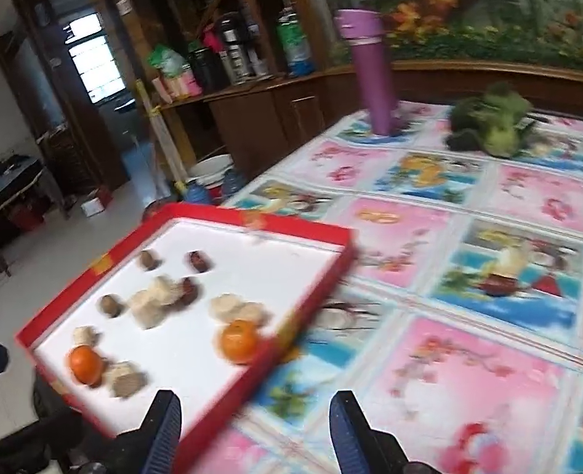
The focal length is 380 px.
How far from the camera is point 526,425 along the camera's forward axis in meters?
0.170

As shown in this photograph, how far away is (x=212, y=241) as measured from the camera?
413 mm

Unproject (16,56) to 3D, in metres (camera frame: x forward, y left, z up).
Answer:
(3.311, 3.163, 2.378)

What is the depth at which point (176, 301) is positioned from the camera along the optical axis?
1.086 ft

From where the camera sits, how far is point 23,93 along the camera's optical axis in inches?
140.26

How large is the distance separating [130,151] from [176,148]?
205.8 centimetres

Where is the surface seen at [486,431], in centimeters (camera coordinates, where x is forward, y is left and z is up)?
(17.6, -11.6, -10.5)

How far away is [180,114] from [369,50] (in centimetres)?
175.1

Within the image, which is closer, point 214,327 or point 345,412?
point 345,412

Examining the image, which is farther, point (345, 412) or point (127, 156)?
point (127, 156)

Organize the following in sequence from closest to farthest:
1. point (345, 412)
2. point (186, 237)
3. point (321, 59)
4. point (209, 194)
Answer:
point (345, 412), point (186, 237), point (321, 59), point (209, 194)

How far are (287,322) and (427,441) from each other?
12.2 centimetres

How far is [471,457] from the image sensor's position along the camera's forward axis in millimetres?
166

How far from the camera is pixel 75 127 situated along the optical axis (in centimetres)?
311.0

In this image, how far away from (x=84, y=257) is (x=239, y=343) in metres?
2.497

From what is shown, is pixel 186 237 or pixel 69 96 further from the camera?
pixel 69 96

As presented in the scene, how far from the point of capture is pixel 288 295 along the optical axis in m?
0.315

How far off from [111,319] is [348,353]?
0.752ft

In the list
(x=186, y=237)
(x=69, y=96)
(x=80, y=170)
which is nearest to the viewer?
(x=186, y=237)

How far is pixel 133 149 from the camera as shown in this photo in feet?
12.773

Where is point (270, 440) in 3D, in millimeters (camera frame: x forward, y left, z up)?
(205, 11, -122)

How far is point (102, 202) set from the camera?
3.079 metres

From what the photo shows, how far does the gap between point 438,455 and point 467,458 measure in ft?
0.058
